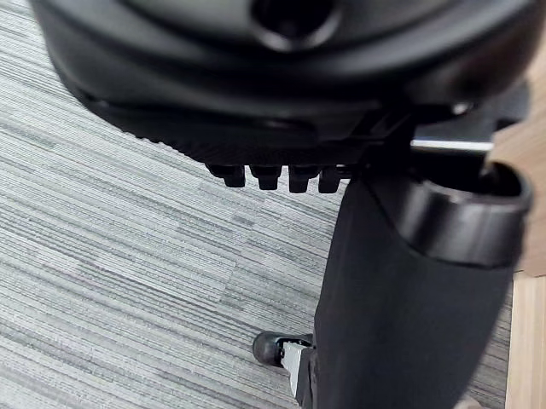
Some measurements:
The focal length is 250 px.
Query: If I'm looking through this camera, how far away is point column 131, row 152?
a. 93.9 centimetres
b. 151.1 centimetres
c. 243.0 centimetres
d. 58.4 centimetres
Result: d
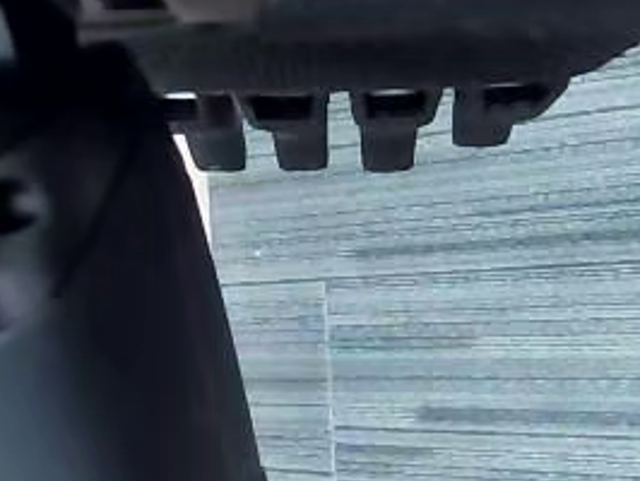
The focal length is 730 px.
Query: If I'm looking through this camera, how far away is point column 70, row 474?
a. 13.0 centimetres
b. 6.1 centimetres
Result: b
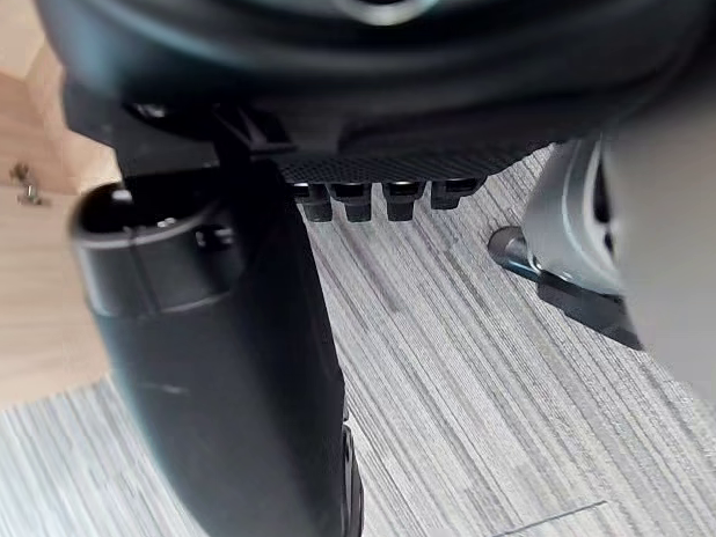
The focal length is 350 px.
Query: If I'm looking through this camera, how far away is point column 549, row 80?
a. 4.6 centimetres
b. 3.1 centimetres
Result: a
